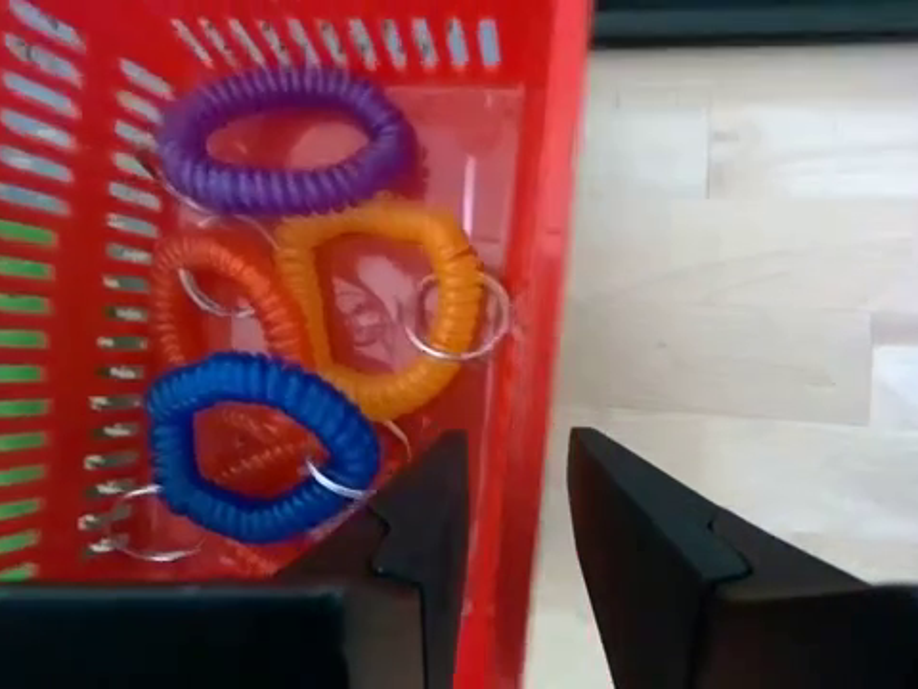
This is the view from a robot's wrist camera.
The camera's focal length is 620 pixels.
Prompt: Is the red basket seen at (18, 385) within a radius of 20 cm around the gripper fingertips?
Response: Yes.

